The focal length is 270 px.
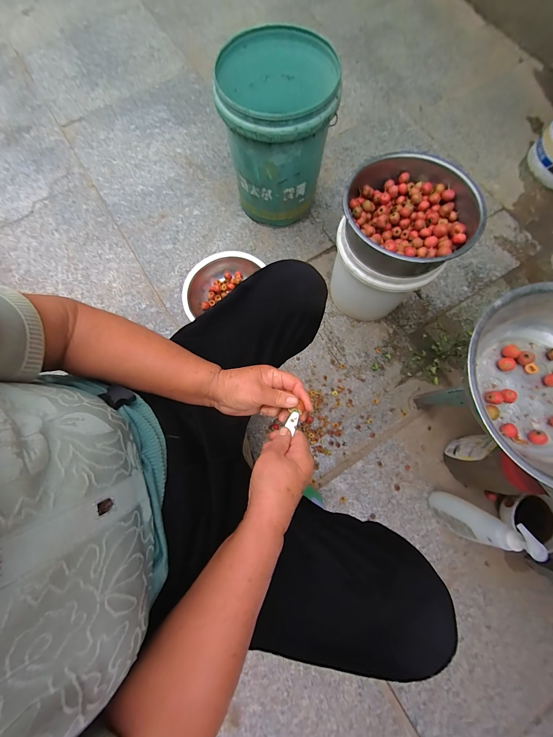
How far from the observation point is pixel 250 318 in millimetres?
428

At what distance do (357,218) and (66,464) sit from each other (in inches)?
26.90

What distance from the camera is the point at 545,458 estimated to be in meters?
0.40

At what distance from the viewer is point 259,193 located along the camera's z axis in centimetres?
84.8

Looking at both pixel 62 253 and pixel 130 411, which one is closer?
pixel 130 411

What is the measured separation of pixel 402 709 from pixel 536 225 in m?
1.47

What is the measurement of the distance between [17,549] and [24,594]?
2.5 centimetres

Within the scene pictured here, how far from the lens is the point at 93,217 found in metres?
0.99

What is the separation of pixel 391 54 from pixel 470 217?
1.22m

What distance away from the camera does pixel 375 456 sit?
2.526 feet

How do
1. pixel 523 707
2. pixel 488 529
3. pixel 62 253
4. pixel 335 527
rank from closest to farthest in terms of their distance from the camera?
pixel 335 527 < pixel 488 529 < pixel 523 707 < pixel 62 253

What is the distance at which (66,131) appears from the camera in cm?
108.8

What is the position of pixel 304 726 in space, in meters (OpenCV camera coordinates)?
(0.066, 0.839, 0.643)

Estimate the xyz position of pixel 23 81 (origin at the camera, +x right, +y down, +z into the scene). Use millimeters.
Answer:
(-1079, -1221, 1168)

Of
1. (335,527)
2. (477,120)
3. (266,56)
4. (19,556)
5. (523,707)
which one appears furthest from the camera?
(477,120)

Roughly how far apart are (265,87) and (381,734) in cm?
170.4

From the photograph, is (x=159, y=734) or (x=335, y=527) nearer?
(x=159, y=734)

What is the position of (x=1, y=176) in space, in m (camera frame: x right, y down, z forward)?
(-1.045, -0.730, 1.041)

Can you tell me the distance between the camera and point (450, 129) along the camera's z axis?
3.648ft

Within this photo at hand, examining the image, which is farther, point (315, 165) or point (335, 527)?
point (315, 165)

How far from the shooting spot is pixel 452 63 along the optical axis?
1.20 metres

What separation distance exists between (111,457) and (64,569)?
82 mm

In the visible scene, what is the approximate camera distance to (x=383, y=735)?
2.026ft
